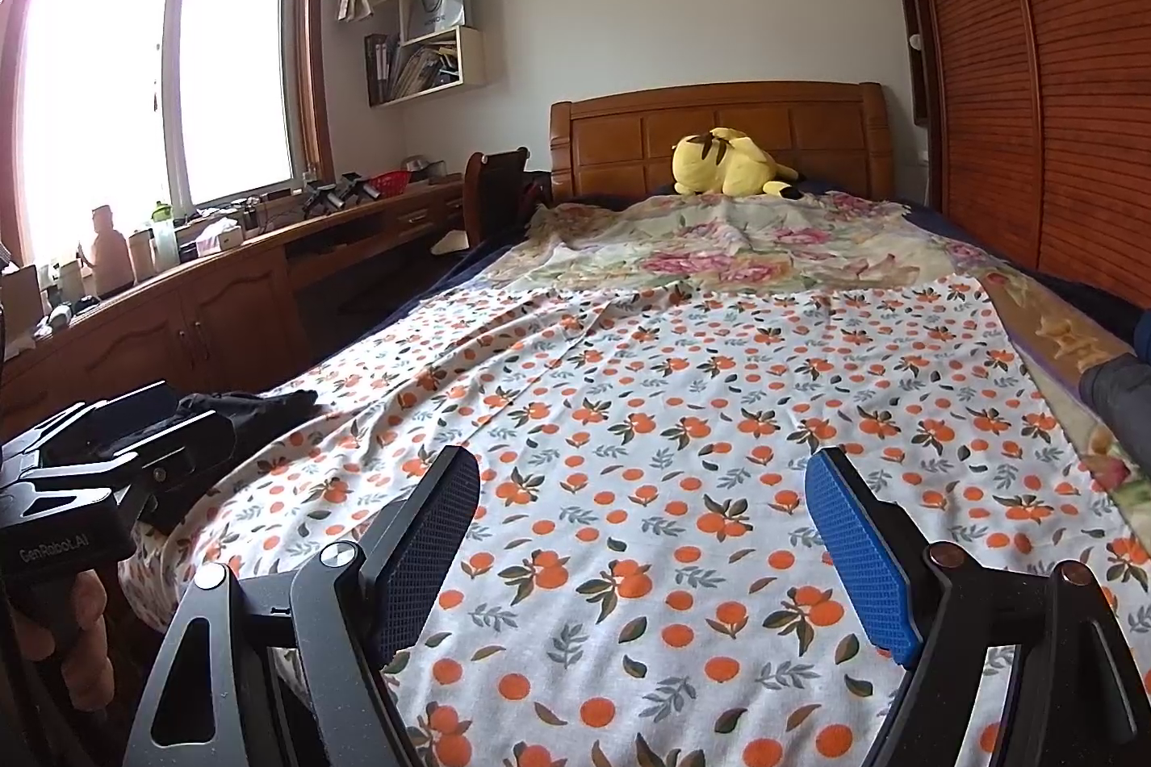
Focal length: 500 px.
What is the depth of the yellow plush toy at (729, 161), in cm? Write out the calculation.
Real span ≈ 38.0 cm
Edges: (672, 161), (776, 162)
Span in the image = √((776 - 672)² + (162 - 161)²) = 104 px
Distance from the camera = focal length × real span / span in the image = 500 × 38.0 / 104 = 182.7 cm
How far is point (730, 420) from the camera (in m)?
0.540
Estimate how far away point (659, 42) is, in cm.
189.3
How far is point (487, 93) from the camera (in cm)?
207.9
